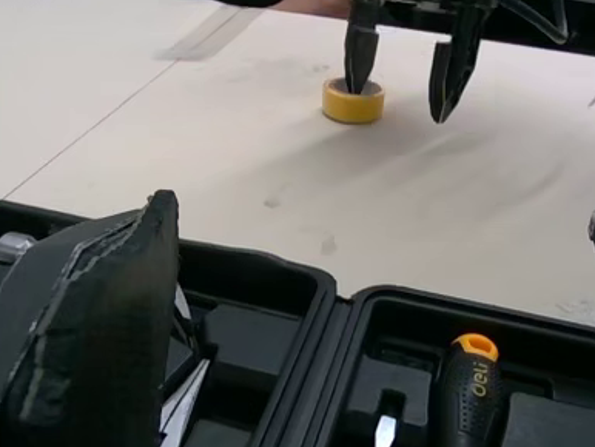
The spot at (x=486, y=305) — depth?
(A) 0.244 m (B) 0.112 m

A

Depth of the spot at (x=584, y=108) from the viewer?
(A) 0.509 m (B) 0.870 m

A

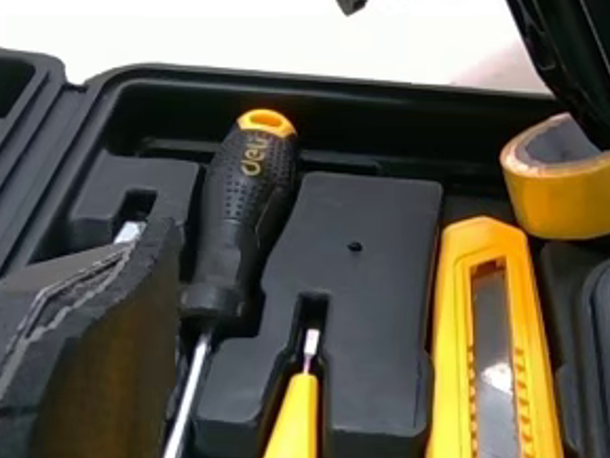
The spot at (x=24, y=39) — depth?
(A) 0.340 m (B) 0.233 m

A

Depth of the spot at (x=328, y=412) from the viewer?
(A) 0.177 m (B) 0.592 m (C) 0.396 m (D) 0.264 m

A

